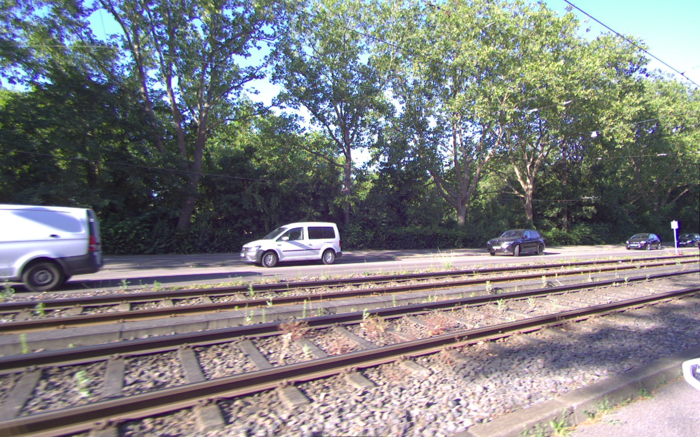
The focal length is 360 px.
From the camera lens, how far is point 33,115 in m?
15.4

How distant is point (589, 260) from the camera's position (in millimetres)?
14670

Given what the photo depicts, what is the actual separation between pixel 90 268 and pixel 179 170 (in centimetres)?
929

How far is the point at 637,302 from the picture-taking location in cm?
707

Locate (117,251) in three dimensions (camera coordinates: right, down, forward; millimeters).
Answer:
(-5733, 712, 8769)

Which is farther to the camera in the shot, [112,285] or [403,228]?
[403,228]

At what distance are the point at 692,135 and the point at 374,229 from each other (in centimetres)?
4028

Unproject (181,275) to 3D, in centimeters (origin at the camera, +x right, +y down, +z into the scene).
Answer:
(-516, 157, 1079)

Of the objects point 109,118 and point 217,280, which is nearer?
point 217,280

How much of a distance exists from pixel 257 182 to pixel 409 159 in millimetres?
11684

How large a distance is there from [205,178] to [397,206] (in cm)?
1524

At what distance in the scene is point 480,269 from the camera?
1148 centimetres

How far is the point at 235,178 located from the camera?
19980 millimetres

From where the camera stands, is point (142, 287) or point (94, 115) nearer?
point (142, 287)

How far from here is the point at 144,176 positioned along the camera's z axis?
16960 millimetres

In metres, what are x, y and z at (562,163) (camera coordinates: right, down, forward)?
(21.93, -5.78, 37.59)

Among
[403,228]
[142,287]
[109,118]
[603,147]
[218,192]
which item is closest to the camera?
[142,287]

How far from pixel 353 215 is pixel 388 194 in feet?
17.3

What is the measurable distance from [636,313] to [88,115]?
65.8ft

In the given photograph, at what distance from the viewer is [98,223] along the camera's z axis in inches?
340

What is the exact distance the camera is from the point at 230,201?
1948cm

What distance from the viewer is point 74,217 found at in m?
8.40

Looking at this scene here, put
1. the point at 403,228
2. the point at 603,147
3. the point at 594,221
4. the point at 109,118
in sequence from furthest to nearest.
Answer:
the point at 594,221 > the point at 603,147 > the point at 403,228 > the point at 109,118
